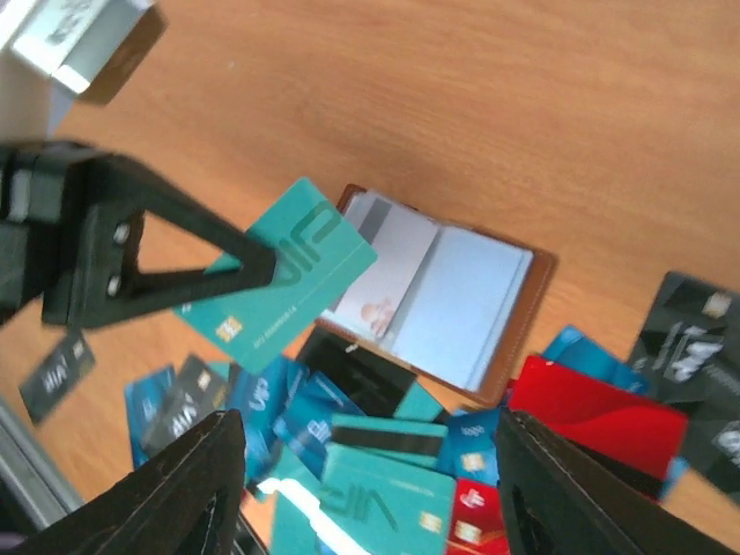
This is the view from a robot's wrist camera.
The brown card holder at (487,396) is the target; the vertical direction the teal credit card at (325,254) needs to travel in the image is down.
For the blue card at (571,349) to get to the teal credit card at (325,254), it must be dragged across the image to the left.
In the image, the sideways direction away from the brown card holder at (487,396) for the gripper is left.
